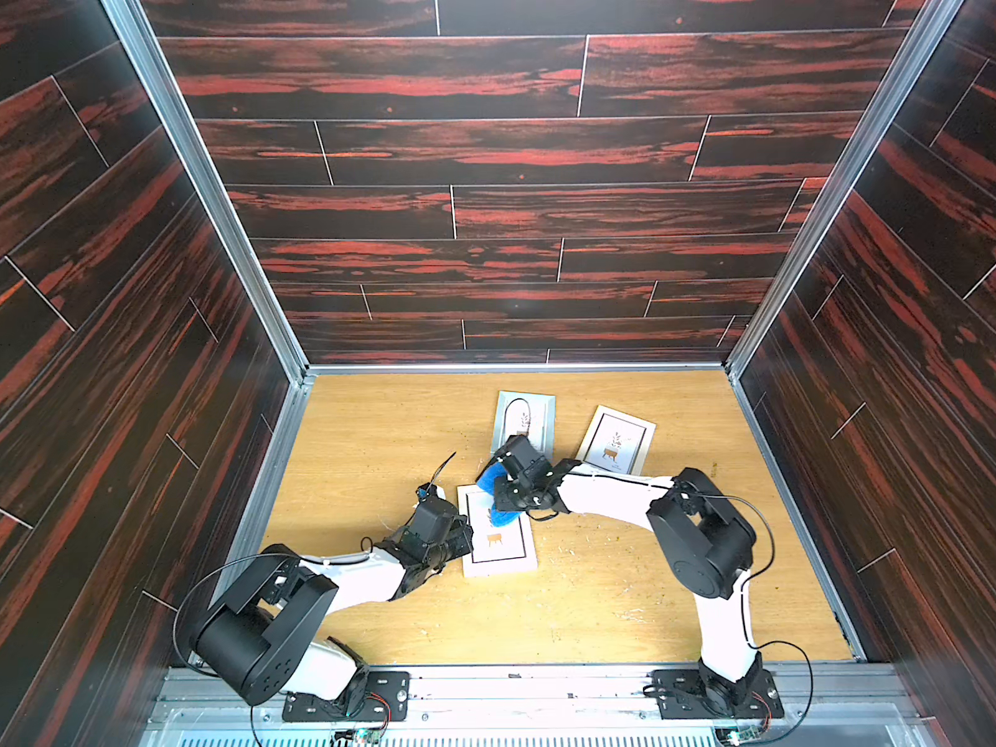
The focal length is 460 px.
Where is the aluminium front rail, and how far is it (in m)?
(474, 705), 0.751 m
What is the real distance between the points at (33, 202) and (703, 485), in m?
0.874
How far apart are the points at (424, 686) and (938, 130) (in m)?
1.184
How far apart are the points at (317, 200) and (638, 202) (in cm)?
63.3
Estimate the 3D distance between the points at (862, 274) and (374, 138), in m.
0.911
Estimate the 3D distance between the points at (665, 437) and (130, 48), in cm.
120.9
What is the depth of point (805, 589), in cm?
87.0
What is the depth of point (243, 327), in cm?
100.9
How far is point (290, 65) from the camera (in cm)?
72.6
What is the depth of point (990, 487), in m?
0.610
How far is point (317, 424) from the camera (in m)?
1.125
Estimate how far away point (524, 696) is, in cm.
76.7
